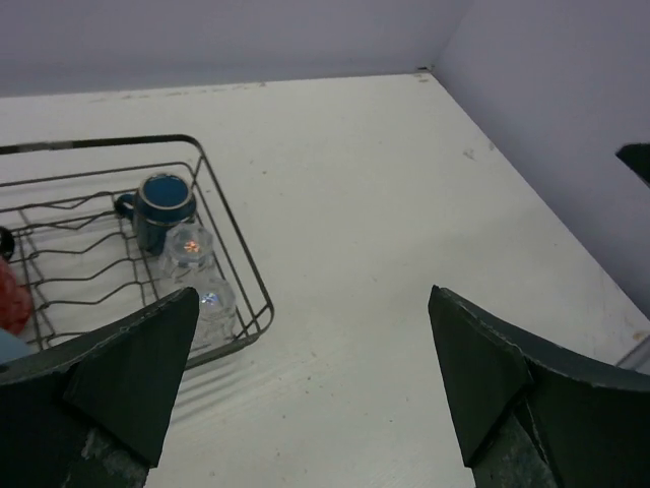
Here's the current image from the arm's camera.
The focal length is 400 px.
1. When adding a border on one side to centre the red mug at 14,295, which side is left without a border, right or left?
right
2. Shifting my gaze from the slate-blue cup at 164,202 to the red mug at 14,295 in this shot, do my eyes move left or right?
left
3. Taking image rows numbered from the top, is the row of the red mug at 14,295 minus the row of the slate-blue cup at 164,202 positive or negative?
positive
